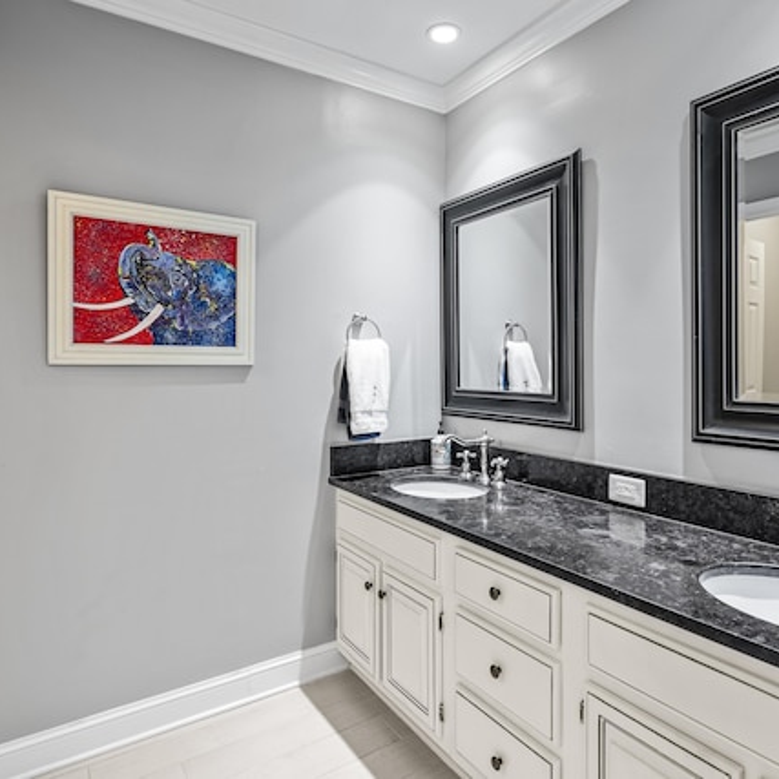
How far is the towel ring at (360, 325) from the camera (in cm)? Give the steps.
Edge pixels: (345, 333), (382, 333)
Real span ≈ 16.1 cm
Span in the image = 382 − 345 = 37 px
Focal length ≈ 600 px
Depth = focal length × real span ÷ span in the image = 600 × 16.1 ÷ 37 = 261.1 cm
